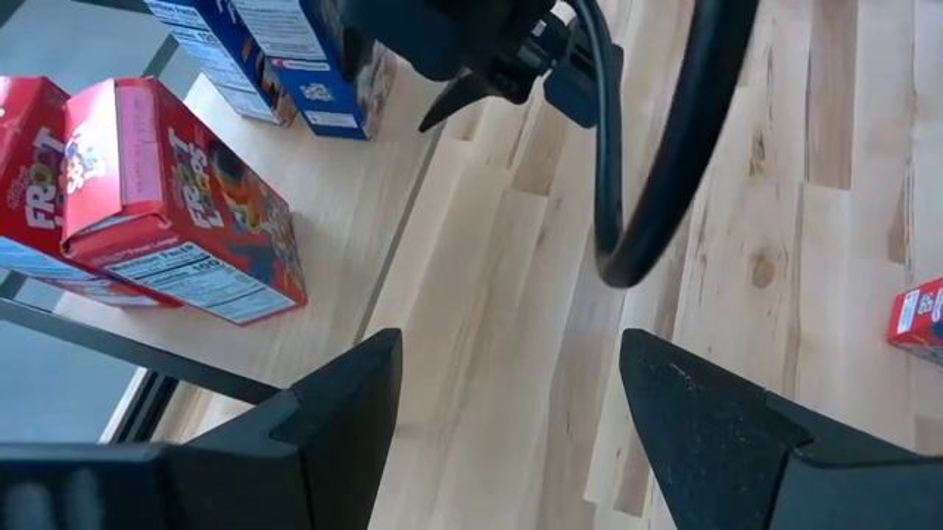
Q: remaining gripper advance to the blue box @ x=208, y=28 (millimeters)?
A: 184 mm.
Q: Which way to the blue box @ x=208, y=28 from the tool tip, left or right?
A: Left.
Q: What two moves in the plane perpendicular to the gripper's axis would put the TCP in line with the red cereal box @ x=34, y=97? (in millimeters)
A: 199 mm to the left, 55 mm up.
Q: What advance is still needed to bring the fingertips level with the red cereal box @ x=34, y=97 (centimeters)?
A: 11.8 cm.
